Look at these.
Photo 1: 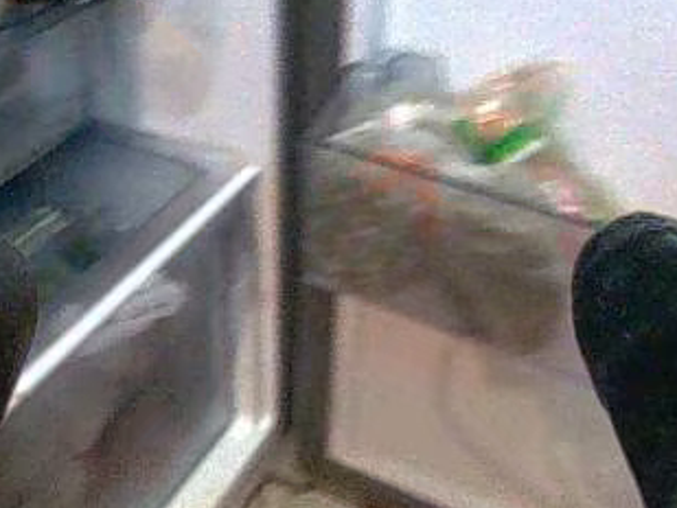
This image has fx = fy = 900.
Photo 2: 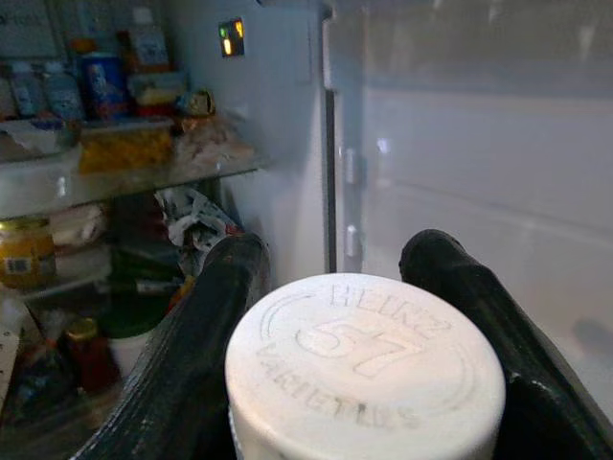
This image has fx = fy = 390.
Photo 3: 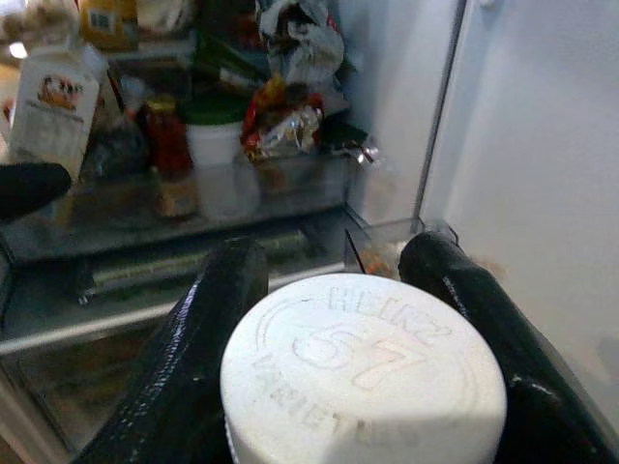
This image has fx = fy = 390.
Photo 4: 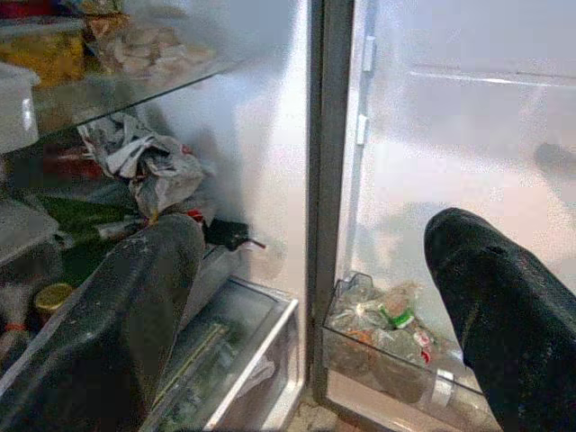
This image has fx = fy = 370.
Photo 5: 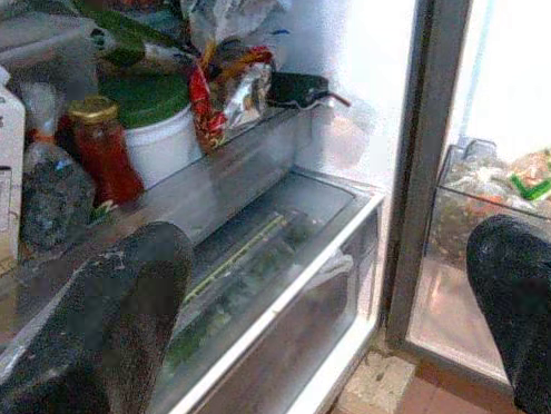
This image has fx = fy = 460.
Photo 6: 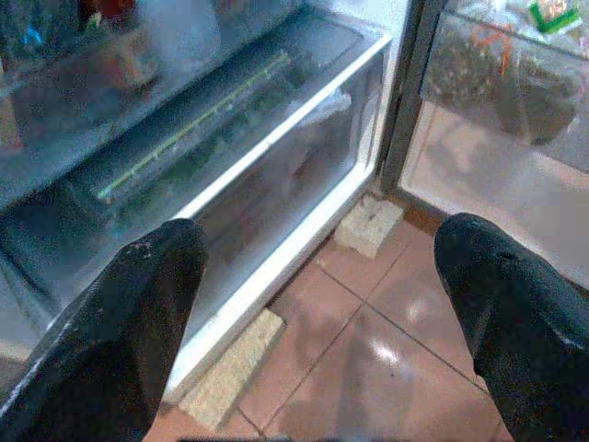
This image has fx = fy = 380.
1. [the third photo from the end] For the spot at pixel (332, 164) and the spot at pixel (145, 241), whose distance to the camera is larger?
the spot at pixel (332, 164)
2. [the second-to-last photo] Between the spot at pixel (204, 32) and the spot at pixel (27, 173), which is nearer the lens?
the spot at pixel (27, 173)
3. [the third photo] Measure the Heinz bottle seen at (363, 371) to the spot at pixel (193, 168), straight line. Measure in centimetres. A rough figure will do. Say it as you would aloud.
fifty-one centimetres
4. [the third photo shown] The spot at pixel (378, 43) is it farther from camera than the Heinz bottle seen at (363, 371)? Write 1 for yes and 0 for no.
1
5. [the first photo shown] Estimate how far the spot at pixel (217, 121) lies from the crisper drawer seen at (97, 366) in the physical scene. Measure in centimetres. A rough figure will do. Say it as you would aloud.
nineteen centimetres
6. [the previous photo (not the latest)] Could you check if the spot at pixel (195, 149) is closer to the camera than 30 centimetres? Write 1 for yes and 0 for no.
0
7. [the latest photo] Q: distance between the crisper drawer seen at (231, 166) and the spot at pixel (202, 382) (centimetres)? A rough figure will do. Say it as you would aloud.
thirty-nine centimetres
